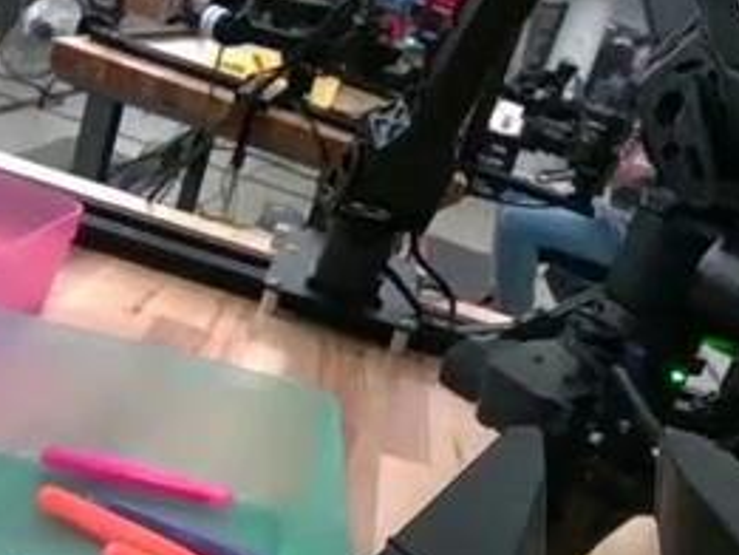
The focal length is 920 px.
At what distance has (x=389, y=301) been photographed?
0.737m

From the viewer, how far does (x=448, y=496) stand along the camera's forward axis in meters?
0.084

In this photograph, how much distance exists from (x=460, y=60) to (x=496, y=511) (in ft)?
1.965

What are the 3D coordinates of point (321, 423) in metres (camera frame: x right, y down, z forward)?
(-0.022, 0.072, 0.462)

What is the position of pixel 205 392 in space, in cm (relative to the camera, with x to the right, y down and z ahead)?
(-7.6, 5.5, 45.8)

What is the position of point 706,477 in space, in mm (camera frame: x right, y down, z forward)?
(34, 20, 87)

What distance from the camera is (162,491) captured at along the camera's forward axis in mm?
429

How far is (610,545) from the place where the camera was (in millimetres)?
497

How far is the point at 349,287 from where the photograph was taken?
2.378ft

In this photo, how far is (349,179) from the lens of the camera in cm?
72.4

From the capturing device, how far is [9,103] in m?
3.757

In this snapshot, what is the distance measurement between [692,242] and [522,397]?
103mm

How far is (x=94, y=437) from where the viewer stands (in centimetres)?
45.6

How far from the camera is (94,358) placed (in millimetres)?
453
